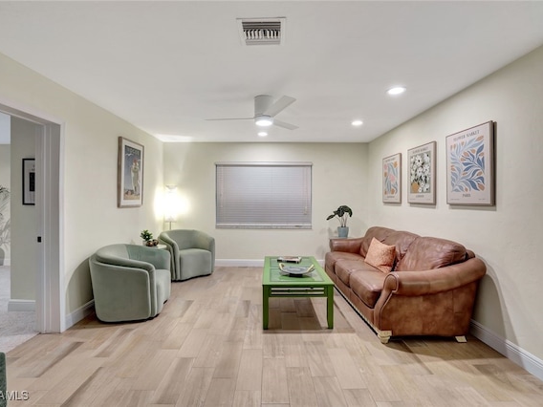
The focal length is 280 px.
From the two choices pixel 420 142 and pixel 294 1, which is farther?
pixel 420 142

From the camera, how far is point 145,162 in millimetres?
4771

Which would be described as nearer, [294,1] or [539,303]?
[294,1]

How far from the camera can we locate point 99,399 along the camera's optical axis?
1872 millimetres

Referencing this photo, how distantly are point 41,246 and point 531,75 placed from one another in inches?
182

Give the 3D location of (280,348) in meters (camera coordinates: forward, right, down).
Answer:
(2.56, 0.08, 1.31)

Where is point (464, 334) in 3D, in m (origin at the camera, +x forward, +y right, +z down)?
(2.68, 1.82, 1.24)

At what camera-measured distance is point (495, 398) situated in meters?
1.91

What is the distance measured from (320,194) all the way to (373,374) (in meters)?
3.76

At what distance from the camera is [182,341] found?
2662mm

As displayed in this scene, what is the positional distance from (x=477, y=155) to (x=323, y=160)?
3100mm

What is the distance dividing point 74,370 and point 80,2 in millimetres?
2569

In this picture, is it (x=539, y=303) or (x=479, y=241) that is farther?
(x=479, y=241)

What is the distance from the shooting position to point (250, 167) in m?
5.62

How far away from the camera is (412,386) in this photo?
204cm

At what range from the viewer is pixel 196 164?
18.5 ft

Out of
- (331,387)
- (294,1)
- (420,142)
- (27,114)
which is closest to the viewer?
(294,1)

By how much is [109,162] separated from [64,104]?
927 millimetres

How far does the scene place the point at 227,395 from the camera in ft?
6.31

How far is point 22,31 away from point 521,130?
3740 millimetres

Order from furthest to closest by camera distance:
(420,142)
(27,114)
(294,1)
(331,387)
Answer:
(420,142) → (27,114) → (331,387) → (294,1)

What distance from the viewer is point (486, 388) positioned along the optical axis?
2.02 m

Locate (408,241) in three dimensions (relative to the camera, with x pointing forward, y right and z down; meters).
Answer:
(3.61, 1.75, 0.48)
